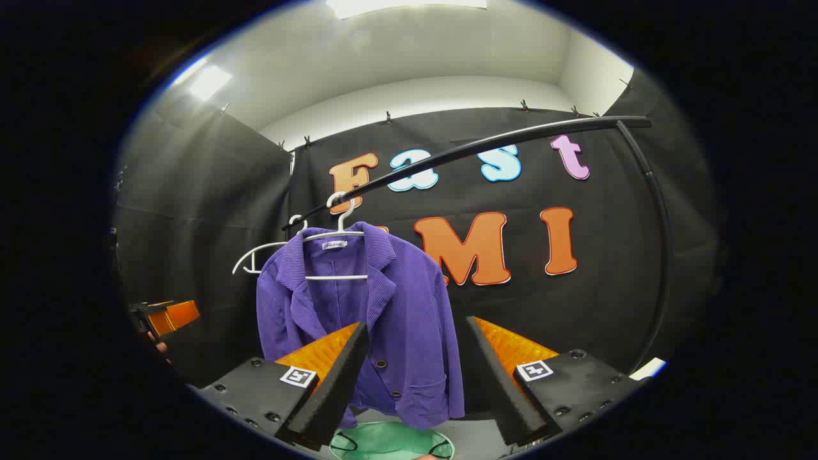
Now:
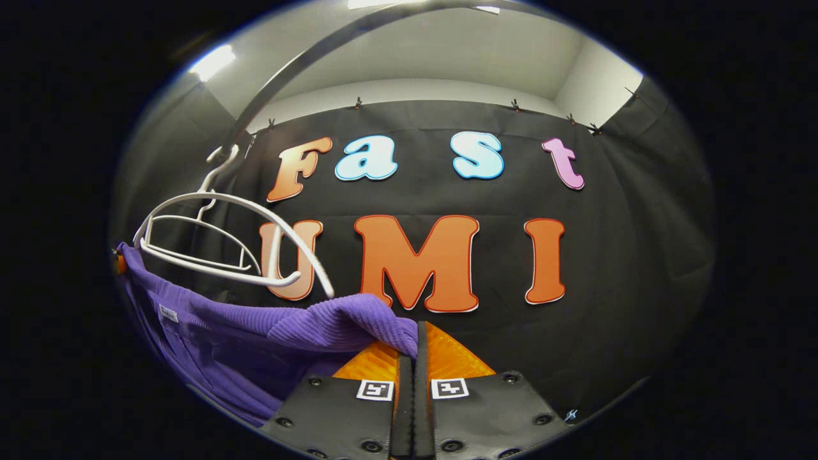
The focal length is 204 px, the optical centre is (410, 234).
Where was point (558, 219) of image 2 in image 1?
[567, 206]
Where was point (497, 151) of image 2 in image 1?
[514, 155]
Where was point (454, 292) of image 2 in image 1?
[492, 269]
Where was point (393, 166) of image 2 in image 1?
[435, 177]
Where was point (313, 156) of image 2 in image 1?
[363, 171]
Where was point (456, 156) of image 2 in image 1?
[483, 163]
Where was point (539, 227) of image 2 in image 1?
[552, 215]
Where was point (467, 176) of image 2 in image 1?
[493, 180]
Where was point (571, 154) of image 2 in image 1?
[577, 148]
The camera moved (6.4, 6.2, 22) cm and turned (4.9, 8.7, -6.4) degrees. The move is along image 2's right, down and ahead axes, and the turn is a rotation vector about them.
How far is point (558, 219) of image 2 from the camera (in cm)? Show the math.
Same point in image 1: (567, 206)
Lens distortion: too large to triangulate
Estimated depth ≈ 57.0 cm
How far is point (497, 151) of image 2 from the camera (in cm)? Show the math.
Same point in image 1: (514, 155)
Lens distortion: too large to triangulate
Estimated depth ≈ 65.7 cm
